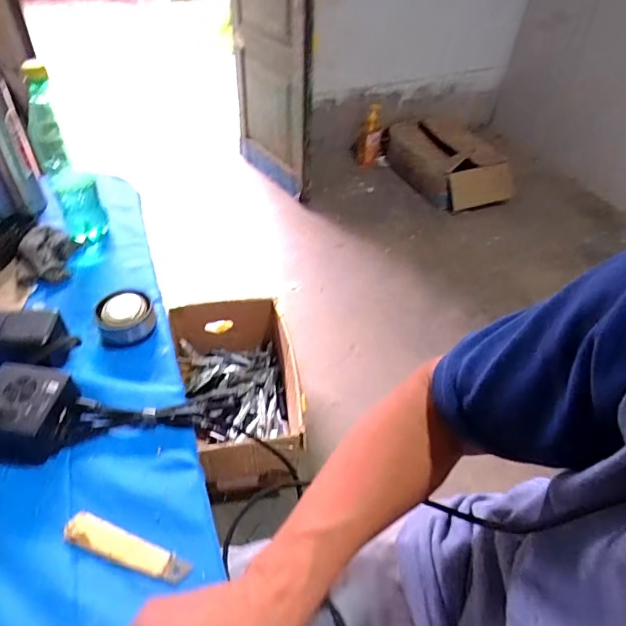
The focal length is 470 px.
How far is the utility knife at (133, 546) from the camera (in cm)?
38.7
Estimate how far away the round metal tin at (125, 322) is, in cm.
56.5
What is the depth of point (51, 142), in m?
0.619
